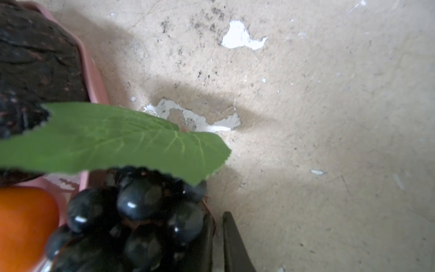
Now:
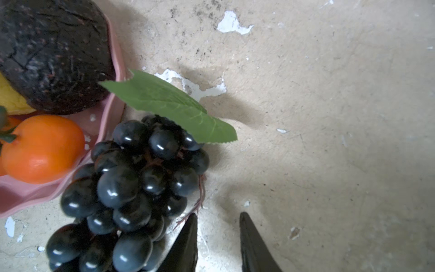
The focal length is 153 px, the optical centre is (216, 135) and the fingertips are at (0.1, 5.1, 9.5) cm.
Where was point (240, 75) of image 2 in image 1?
[256, 101]
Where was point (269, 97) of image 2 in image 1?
[296, 129]
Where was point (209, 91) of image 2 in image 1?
[219, 124]
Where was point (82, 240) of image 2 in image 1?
out of view
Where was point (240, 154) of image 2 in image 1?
[266, 205]
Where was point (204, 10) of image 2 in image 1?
[204, 22]
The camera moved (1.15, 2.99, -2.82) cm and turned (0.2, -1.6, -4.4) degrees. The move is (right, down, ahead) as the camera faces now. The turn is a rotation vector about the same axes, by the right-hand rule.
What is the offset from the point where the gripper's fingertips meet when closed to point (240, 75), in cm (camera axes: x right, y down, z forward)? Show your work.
In image 1: (256, 101)
Lens distortion: small
With the camera's turn undone = (256, 101) rotated by (-0.2, 1.6, 4.4) degrees = (263, 105)
Shift in y = 105 - 75 = 30 px
Pixels from centre = 105 - 135 = -30 px
Depth = (focal length * move down - pixels from centre * move ahead) / shift = (153 * 2.99 - (-30) * (-2.82)) / 30 = (457.47 - 84.6) / 30 = 372.87 / 30 = 12.4 cm
Right of the camera ~ 1.9 cm
Down from the camera ~ -4.6 cm
From the fingertips = (right, down, depth) - fingertips = (1.9, -4.6, 12.4) - (0.1, 5.1, 9.5) = (1.8, -9.7, 2.9) cm
Between the fingers? no
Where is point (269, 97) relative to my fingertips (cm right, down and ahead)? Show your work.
In image 1: (296, 129)
Lens distortion: small
With the camera's turn undone = (296, 129) rotated by (-0.2, 1.6, 4.4) degrees = (302, 136)
Shift in y = 136 - 97 = 39 px
Pixels from centre = 136 - 135 = 1 px
Depth = (focal length * move down - pixels from centre * move ahead) / shift = (153 * 2.99 - 1 * (-2.82)) / 39 = (457.47 - (-2.82)) / 39 = 460.29 / 39 = 11.8 cm
Right of the camera ~ 4.1 cm
Down from the camera ~ -2.7 cm
From the fingertips = (right, down, depth) - fingertips = (4.1, -2.7, 11.8) - (0.1, 5.1, 9.5) = (4.0, -7.8, 2.3) cm
Between the fingers? no
